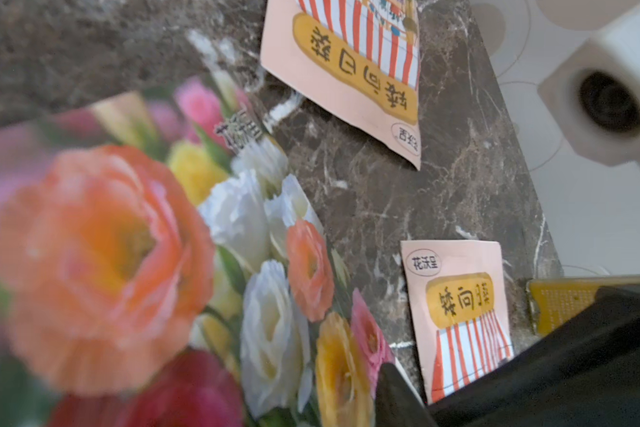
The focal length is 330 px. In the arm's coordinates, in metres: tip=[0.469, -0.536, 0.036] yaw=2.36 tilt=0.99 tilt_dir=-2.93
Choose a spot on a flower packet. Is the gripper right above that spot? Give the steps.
Flower packet: at (458, 303)
Spot straight below the gripper: (274, 372)
Error right in the picture ≈ 0.122 m
Error up in the picture ≈ 0.021 m
Picture right, in the arm's axes = (cos(yaw), sin(yaw)) = (cos(2.36), sin(2.36)) = (-0.710, 0.704)
Picture up, in the arm's axes = (-sin(yaw), cos(yaw)) = (-0.704, -0.710)
Move = error right × picture right + error up × picture up = 0.122 × (-0.710, 0.704) + 0.021 × (-0.704, -0.710) = (-0.101, 0.071) m
New position = tip + move = (0.469, -0.536) + (-0.101, 0.071) = (0.368, -0.465) m
Length of the move = √((-0.101)² + 0.071²) = 0.123 m
Lined up (within 0.02 m)? 0.123 ≥ 0.02, so no
